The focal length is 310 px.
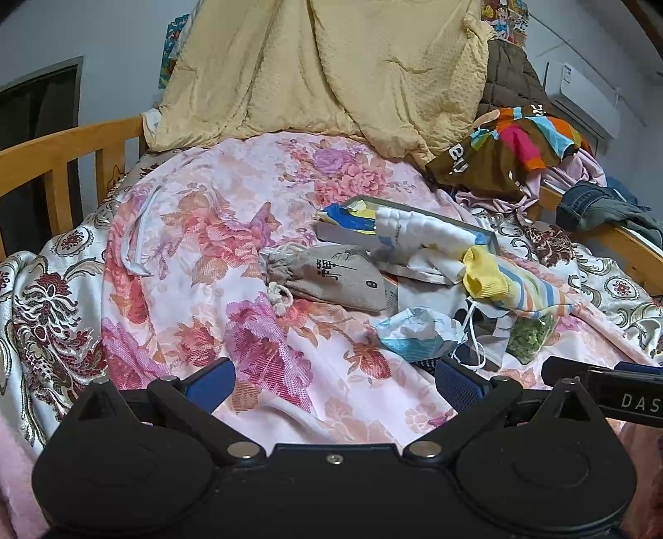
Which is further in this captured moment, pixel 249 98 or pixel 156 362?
pixel 249 98

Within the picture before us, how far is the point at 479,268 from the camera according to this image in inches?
13.27

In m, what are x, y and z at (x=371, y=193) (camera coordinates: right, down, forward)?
(0.097, -0.258, 0.834)

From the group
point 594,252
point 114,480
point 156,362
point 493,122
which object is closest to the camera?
point 114,480

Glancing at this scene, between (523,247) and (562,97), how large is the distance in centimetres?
146.5

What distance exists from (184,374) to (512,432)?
0.784 feet

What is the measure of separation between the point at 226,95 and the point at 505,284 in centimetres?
103.5

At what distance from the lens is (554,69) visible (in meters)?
1.146

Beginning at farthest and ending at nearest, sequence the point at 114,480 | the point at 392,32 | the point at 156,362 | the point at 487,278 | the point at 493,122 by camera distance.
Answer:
the point at 392,32, the point at 493,122, the point at 487,278, the point at 156,362, the point at 114,480

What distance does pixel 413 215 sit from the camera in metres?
0.336

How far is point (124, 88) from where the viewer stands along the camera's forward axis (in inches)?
37.28

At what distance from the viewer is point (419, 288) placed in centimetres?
35.8

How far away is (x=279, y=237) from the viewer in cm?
53.3

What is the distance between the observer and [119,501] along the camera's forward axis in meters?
0.035

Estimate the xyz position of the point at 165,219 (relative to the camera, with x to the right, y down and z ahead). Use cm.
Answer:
(-20.7, -8.1, 33.1)

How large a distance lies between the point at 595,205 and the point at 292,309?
715 mm

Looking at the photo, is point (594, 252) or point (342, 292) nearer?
point (342, 292)

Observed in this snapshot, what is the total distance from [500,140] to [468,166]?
13.3 centimetres

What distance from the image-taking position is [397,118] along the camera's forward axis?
39.61 inches

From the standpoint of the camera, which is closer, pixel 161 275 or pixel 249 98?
pixel 161 275

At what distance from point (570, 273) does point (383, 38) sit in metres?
1.142

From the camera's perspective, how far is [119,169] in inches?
21.69

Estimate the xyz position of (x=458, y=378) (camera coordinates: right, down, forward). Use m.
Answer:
(0.049, 0.037, 0.113)
